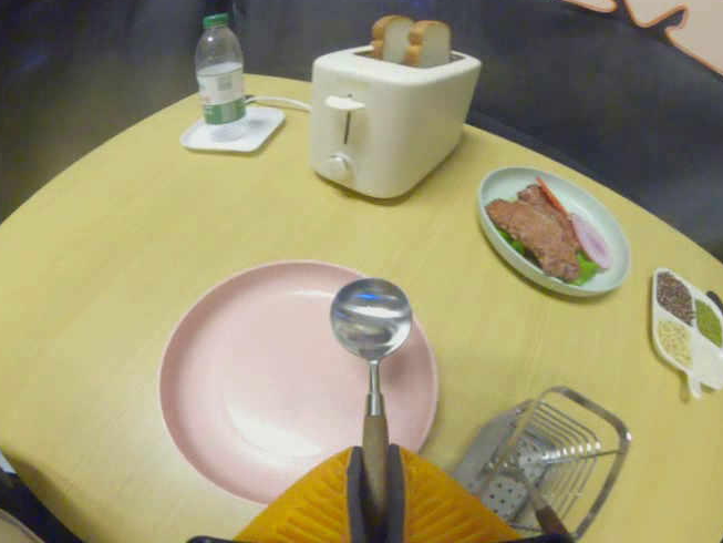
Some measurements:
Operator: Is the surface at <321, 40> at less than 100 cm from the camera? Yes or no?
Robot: Yes
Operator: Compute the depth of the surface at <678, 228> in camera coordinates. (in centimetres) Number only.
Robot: 47.8
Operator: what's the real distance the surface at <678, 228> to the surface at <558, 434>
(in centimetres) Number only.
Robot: 55.5
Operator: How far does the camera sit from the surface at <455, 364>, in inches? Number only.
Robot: 11.2
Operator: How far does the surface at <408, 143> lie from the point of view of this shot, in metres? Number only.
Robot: 0.333
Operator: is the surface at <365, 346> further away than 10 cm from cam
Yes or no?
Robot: Yes
